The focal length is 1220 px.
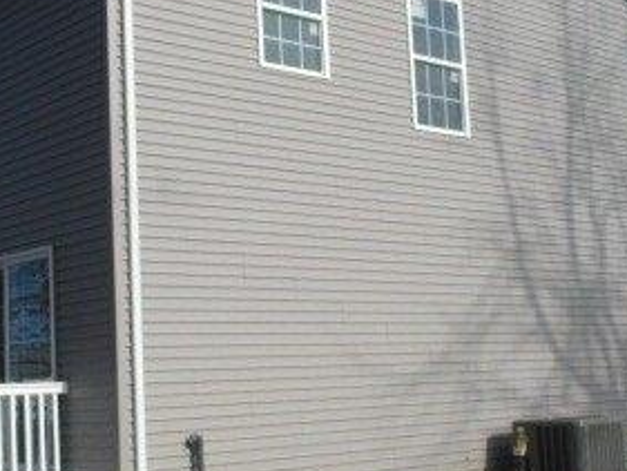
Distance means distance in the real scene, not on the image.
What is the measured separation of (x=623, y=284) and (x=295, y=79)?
530 cm

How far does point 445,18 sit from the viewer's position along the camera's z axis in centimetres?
1259

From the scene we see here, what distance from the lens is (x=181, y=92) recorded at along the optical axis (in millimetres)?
9933

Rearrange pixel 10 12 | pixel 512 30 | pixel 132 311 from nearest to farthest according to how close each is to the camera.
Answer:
pixel 132 311, pixel 10 12, pixel 512 30

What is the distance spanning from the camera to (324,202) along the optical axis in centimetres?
1092

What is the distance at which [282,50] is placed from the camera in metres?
10.9

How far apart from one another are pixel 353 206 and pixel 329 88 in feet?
3.61

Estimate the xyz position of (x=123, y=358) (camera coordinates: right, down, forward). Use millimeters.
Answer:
(-1440, 931, 9206)

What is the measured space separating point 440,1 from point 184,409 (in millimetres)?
5380

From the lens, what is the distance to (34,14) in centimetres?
1060

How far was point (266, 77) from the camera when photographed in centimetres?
1065

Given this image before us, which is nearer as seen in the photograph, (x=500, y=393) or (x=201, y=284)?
(x=201, y=284)

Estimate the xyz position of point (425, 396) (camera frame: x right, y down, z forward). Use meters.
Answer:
(1.05, 1.51, 11.50)

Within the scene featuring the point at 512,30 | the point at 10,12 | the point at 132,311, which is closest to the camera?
the point at 132,311

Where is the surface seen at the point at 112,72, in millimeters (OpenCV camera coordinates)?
(-1579, -1281, 9555)

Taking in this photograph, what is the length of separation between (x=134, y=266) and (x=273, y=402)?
1.76 meters

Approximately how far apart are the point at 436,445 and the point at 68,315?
3787mm

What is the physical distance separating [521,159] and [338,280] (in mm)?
3220

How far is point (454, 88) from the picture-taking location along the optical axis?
1254 centimetres

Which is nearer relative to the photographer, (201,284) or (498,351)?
(201,284)

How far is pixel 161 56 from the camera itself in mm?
9829

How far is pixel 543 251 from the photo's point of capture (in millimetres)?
13113

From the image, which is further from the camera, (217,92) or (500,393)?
(500,393)
